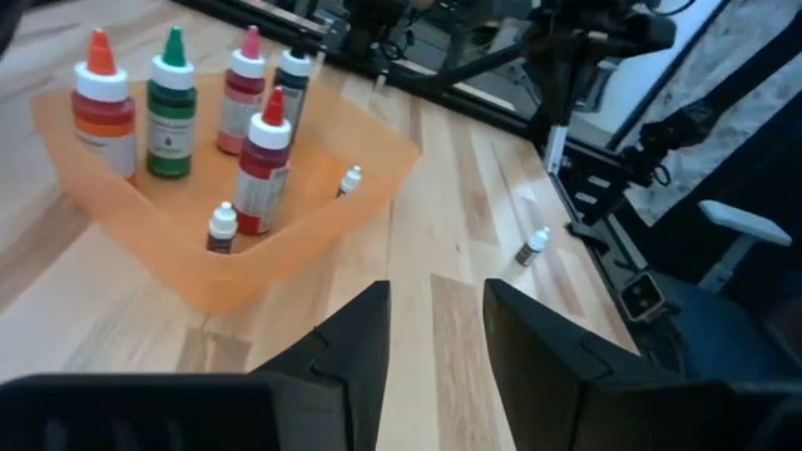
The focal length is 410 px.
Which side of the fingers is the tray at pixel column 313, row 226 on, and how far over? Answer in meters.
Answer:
0.076 m left
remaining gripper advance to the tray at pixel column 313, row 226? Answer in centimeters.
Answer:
18.1 cm
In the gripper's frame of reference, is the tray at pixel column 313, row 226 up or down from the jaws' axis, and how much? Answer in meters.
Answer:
0.043 m down
